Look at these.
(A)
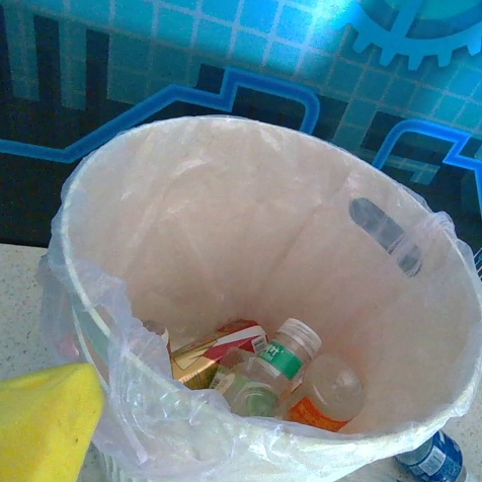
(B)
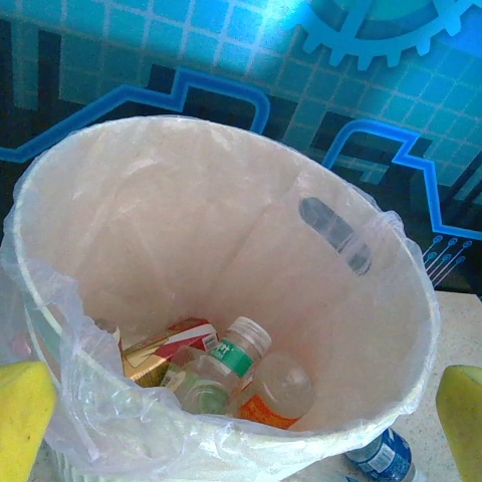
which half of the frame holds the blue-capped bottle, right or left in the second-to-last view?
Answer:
Right.
